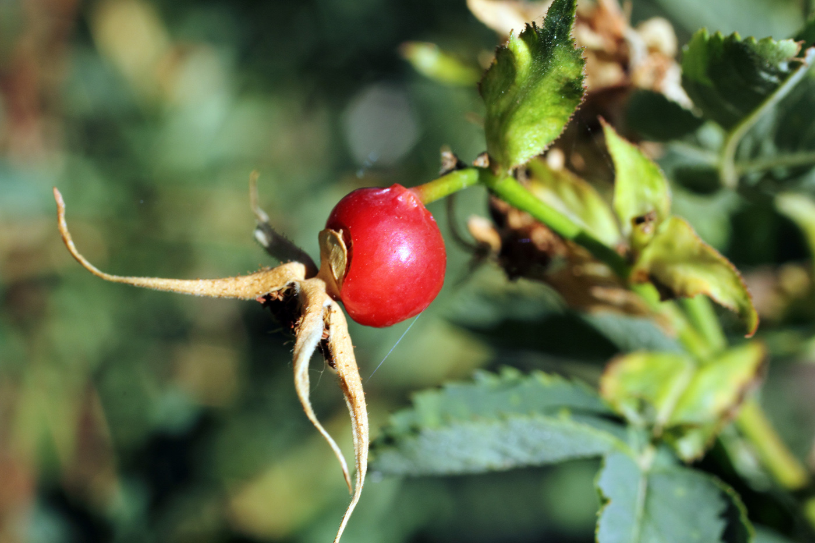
What's the actual width across the out-of-focus leaf at pixel 495,426 in centimetres? Use a full sentence. Answer: The width across the out-of-focus leaf at pixel 495,426 works out to 1.0 centimetres.
What gripper opening do I need for the glossy red fruit in centimetres? Use a full sentence. Answer: From the image, the width of the glossy red fruit is estimated at 1.1 centimetres.
